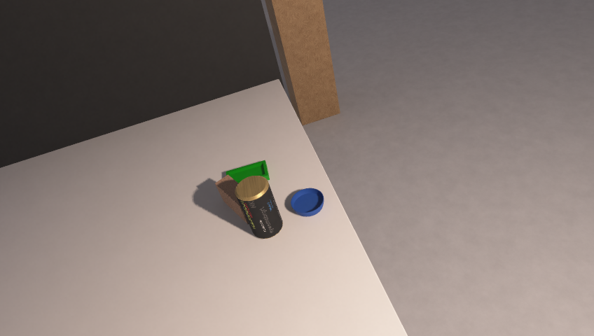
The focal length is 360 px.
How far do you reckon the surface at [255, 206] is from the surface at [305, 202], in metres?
0.148
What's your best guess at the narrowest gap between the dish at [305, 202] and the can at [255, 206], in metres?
0.030
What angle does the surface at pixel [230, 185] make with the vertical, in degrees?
90
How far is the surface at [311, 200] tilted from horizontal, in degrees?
0
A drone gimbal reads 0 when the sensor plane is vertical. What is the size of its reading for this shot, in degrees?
40
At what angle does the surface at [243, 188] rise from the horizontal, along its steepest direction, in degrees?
0
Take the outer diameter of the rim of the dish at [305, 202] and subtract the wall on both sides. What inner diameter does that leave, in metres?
0.069
